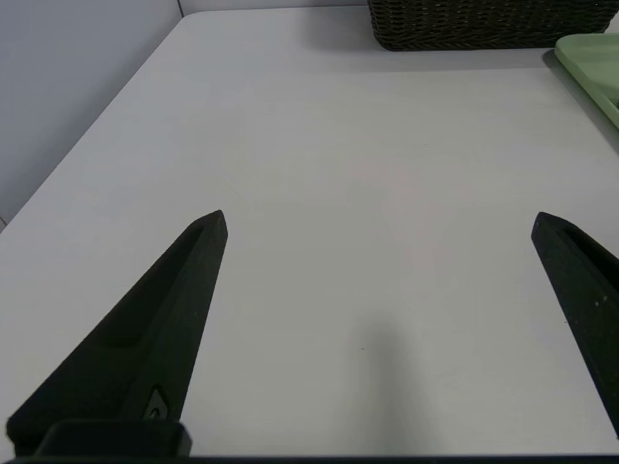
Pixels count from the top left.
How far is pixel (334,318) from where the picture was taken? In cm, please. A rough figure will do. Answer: 21 centimetres
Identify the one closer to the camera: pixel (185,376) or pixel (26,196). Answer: pixel (185,376)
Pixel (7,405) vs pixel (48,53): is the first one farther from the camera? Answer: no
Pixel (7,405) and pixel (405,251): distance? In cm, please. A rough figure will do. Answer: 20 centimetres
